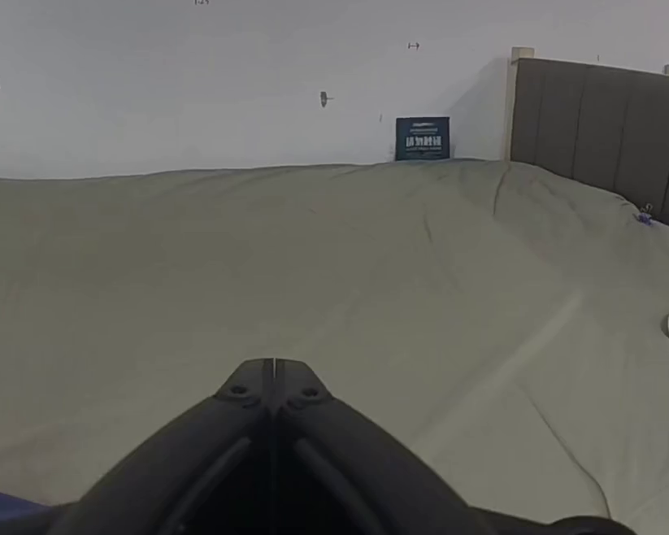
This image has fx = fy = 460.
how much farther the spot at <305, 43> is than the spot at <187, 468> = 109 centimeters
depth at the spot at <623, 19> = 134 centimeters
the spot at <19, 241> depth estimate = 71 centimeters
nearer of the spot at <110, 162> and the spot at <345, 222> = the spot at <345, 222>
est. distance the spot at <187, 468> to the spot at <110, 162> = 131 centimeters
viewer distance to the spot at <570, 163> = 105 centimeters
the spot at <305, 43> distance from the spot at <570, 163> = 78 centimeters
